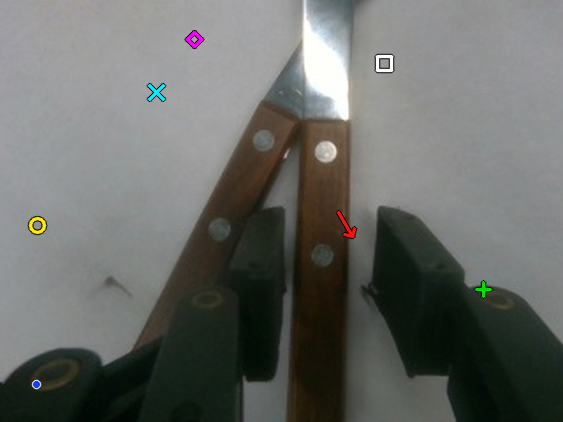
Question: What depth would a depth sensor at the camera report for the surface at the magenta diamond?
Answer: 11.9 cm

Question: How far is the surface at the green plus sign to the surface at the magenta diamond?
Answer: 10.5 cm

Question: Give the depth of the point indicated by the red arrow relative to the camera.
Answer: 11.4 cm

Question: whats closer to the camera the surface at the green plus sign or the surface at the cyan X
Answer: the surface at the green plus sign

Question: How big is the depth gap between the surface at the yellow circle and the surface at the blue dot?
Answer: 6.7 cm

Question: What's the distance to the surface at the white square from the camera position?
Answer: 11.4 cm

